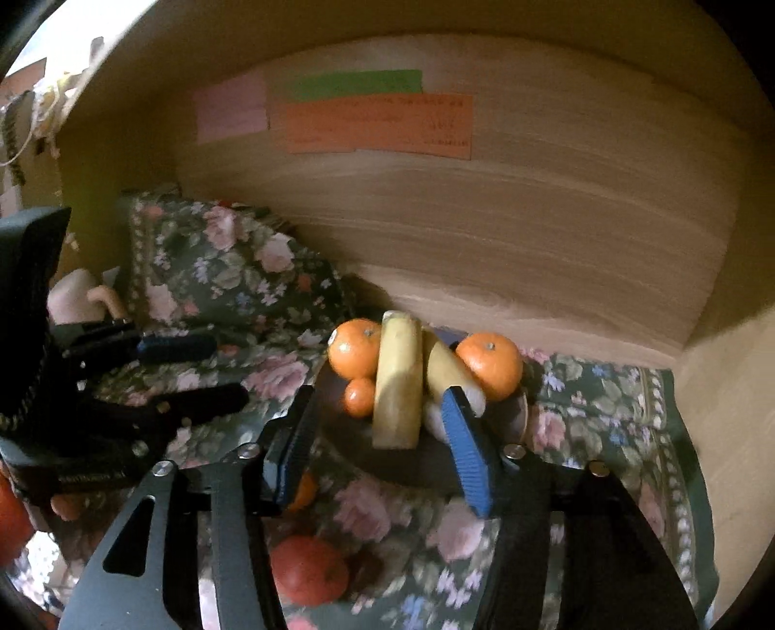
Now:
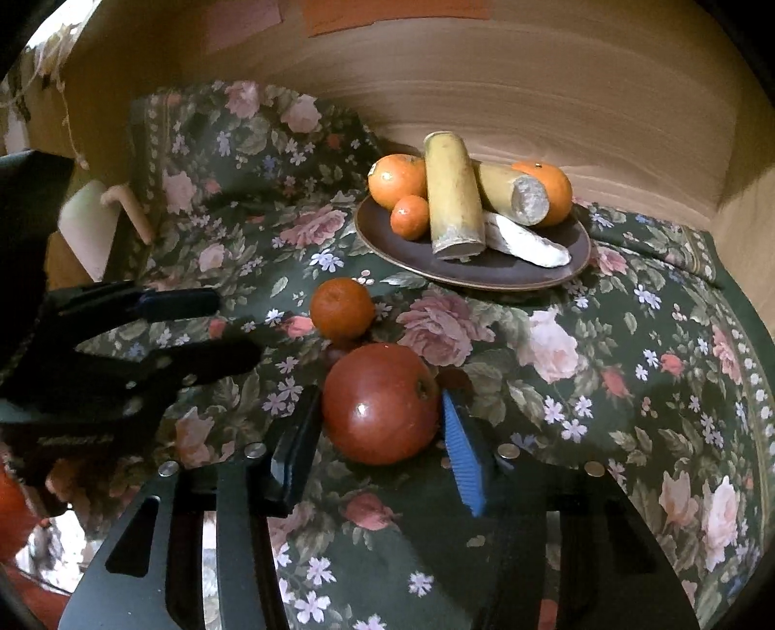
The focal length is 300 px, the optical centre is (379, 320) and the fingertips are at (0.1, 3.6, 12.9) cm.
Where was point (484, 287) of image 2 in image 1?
[410, 480]
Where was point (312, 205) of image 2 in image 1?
[279, 348]
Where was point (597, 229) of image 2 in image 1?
[545, 394]
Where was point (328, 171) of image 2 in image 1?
[297, 313]
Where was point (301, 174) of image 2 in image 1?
[271, 314]
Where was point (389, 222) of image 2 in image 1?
[340, 398]
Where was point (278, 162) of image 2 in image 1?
[250, 300]
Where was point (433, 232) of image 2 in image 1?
[374, 424]
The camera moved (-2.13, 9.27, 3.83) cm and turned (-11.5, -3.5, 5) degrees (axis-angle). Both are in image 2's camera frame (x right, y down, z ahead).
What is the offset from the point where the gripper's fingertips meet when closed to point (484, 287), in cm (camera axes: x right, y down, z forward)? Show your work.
Same point in image 1: (410, 480)
Lens distortion: too large to triangulate
Estimated depth ~ 16.4 cm
Right of the camera ~ 6.0 cm
Down from the camera ~ -1.9 cm
From the fingertips = (right, down, depth) - fingertips = (6.0, -1.9, 16.4) - (0.1, 3.6, 12.9) = (5.9, -5.5, 3.5) cm
Would the fingertips close on that exact spot? no
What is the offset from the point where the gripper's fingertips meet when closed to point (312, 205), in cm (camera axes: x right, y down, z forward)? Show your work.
Same point in image 1: (279, 348)
Lens distortion: too large to triangulate
Estimated depth ~ 28.6 cm
Right of the camera ~ -6.8 cm
Down from the camera ~ -11.8 cm
From the fingertips = (right, down, depth) - fingertips = (-6.8, -11.8, 28.6) - (0.1, 3.6, 12.9) = (-6.9, -15.4, 15.7) cm
Would the fingertips close on that exact spot? no
